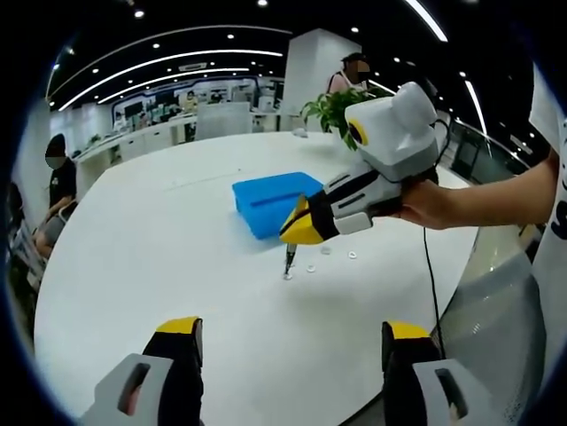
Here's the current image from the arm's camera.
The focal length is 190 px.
**Question:** Estimate how far from the lens the spot at pixel (360, 210) is.
**Answer:** 154 mm.

**Question:** What is the depth value of the spot at pixel (263, 292)?
**Answer:** 235 mm.

**Question:** Depth-wise, which is further back, the spot at pixel (358, 375) or the spot at pixel (275, 222)?
**Answer:** The spot at pixel (275, 222).

